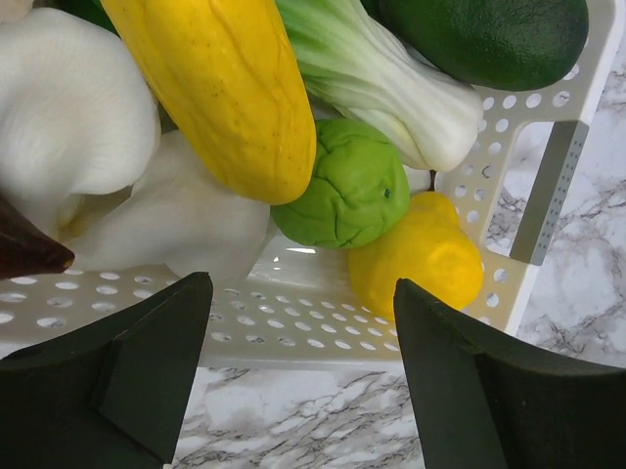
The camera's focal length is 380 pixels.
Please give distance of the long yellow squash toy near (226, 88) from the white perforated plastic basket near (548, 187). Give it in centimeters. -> Around 18.3 cm, point to point.
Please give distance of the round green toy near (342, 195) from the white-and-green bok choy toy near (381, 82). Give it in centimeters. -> Around 5.7 cm, point to point.
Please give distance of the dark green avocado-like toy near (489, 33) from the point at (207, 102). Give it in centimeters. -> Around 13.4 cm, point to point.
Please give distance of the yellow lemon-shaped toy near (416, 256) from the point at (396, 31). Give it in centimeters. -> Around 11.1 cm, point to point.
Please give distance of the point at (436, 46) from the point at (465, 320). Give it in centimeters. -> Around 14.2 cm, point to point.
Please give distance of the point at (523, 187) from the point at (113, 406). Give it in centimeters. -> Around 32.5 cm, point to point.
